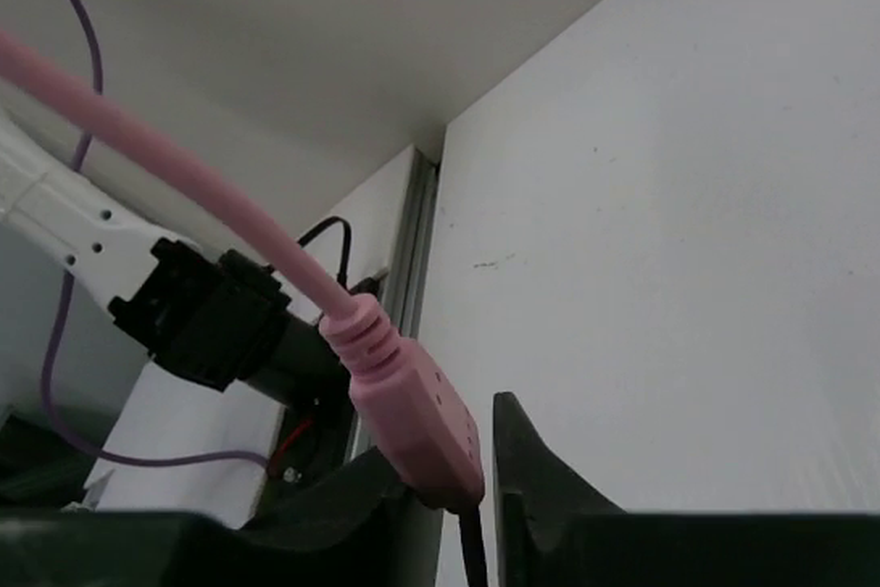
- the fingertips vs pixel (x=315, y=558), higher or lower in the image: higher
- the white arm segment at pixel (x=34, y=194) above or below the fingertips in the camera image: above
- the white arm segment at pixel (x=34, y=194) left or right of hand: left
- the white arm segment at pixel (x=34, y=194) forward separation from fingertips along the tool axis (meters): 0.234
